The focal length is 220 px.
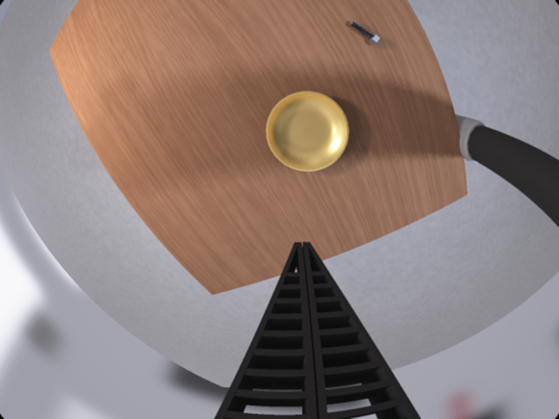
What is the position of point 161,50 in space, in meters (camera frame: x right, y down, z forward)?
(-0.213, -0.288, 0.274)

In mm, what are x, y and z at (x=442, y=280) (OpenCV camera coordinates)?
(1582, 688, 1586)

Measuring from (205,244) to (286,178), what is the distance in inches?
10.05

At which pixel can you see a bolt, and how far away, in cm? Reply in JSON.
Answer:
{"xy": [366, 33], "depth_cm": 23.4}

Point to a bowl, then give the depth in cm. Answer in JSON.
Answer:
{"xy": [307, 131], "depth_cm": 33.5}

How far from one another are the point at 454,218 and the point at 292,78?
5.391ft

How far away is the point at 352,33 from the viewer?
9.71 inches

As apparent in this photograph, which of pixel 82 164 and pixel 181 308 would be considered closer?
pixel 82 164

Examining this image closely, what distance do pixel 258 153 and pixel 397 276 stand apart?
1.73 meters

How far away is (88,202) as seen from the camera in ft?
4.93

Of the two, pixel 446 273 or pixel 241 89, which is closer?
pixel 241 89

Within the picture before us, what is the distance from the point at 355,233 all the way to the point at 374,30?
391 millimetres

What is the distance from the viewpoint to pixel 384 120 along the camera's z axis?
0.31 metres

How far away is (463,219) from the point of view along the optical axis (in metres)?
1.25

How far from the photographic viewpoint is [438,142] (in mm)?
315

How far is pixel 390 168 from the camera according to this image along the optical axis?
0.35 m

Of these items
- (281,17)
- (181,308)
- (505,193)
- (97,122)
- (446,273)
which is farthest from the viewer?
(181,308)

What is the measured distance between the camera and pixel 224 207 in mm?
427

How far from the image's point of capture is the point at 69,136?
1171mm
